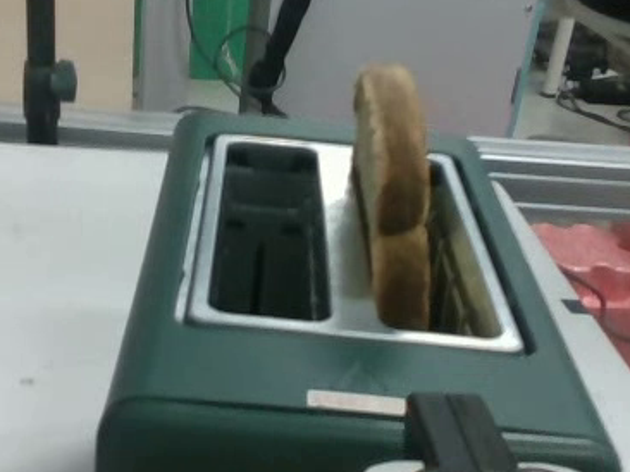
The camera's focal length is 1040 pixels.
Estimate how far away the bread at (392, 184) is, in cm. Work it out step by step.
True span ≈ 7.5 cm
Endpoints: (384, 66), (402, 328)
Span in pixels = √((402 − 384)² + (328 − 66)²) = 263 px
Depth = focal length × true span ÷ span in pixels = 1040 × 7.5 ÷ 263 = 29.7 cm
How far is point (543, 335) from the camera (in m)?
0.27
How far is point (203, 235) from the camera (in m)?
0.30
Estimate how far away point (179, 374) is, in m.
0.24
